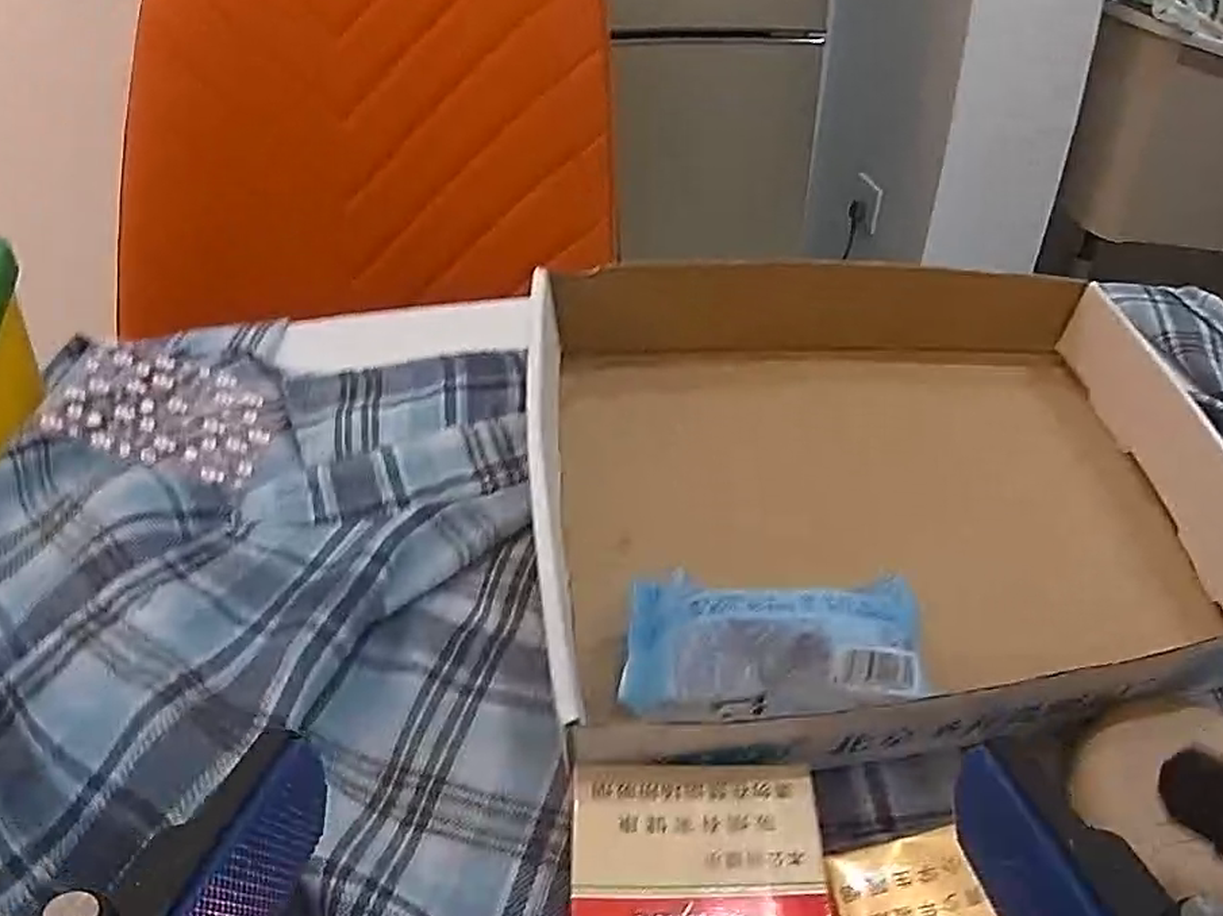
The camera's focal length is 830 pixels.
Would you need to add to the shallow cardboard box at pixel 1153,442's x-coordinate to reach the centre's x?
no
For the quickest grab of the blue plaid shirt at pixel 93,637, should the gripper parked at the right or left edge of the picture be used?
left
